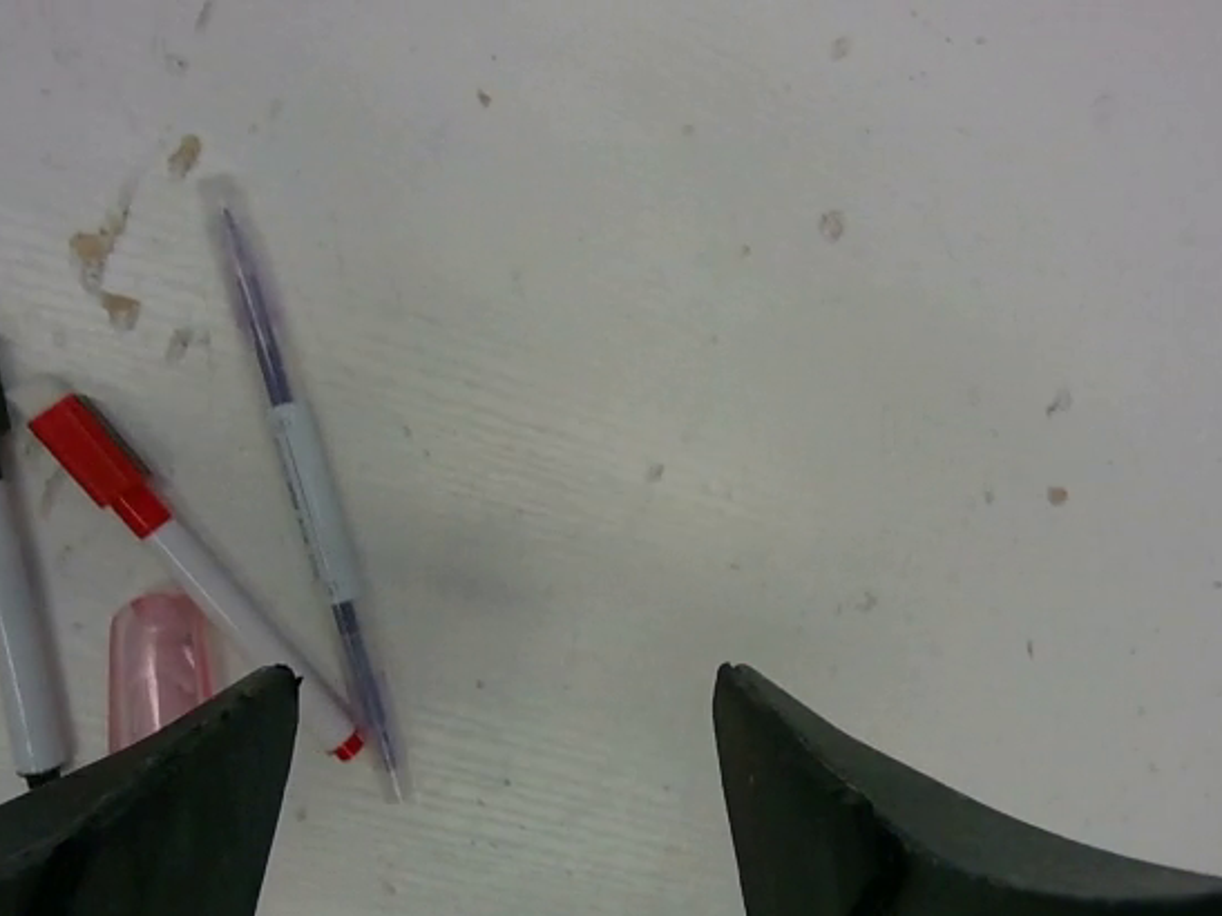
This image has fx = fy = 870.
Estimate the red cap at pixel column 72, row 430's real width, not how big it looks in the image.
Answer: 1.2 centimetres.
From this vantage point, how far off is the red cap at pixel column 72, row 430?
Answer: 18.5 centimetres.
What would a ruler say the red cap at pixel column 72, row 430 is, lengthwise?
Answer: 3.3 centimetres.
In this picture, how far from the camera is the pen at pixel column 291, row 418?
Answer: 20.5 centimetres.
